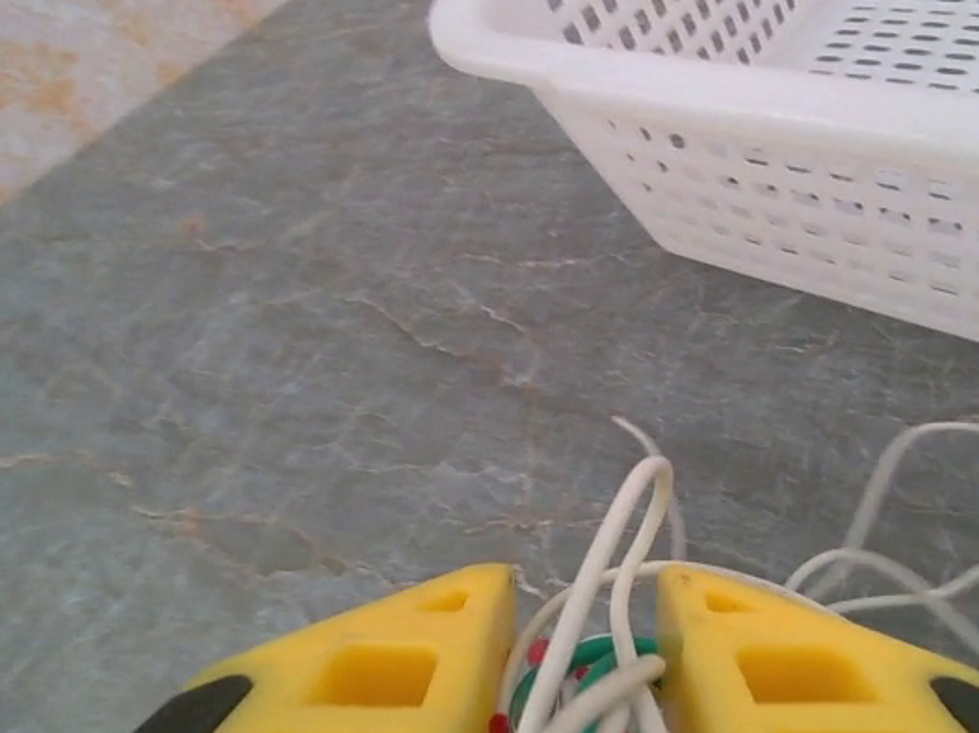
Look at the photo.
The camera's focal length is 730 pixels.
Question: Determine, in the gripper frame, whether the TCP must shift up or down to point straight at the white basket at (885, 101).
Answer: Up

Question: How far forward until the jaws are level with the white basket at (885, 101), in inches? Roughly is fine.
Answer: ~2 inches

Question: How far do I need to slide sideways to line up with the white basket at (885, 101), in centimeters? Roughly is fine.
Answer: Right 5 centimeters

